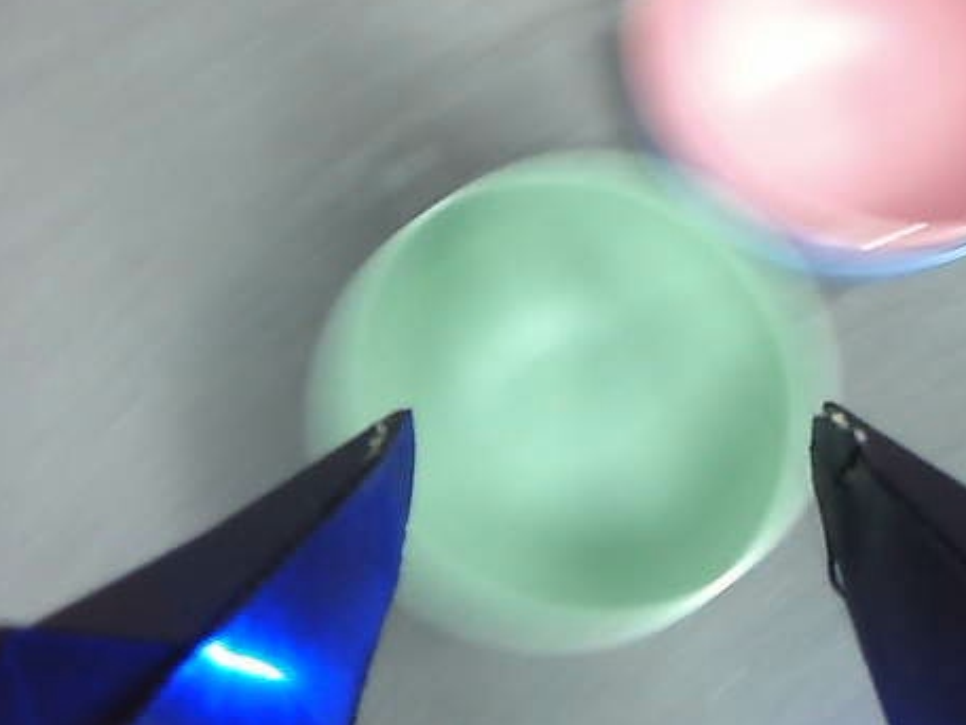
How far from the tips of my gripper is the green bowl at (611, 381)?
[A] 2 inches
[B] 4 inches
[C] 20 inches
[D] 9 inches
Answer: [D] 9 inches
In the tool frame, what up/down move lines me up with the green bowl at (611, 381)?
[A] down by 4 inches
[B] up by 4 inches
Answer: [A] down by 4 inches
